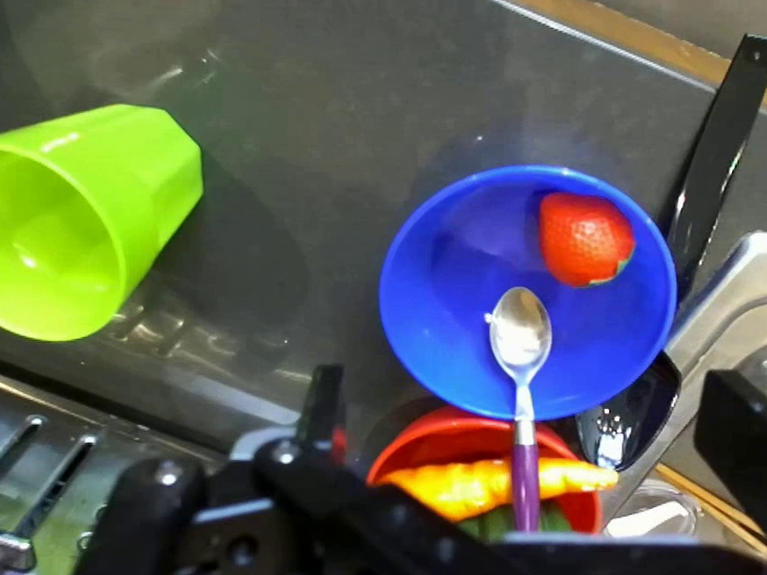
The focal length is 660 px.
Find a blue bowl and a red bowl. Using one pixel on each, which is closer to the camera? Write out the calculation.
Blue bowl: pixel (465, 257), depth ≈ 35.4 cm
Red bowl: pixel (453, 436), depth ≈ 39.0 cm
Depths: 35.4 < 39.0
Closer: blue bowl
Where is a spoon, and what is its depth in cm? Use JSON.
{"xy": [521, 324], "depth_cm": 35.7}
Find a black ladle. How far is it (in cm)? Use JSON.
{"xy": [621, 424], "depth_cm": 35.7}
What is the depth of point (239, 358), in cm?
41.1
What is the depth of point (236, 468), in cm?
11.9
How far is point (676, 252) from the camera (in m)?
0.324
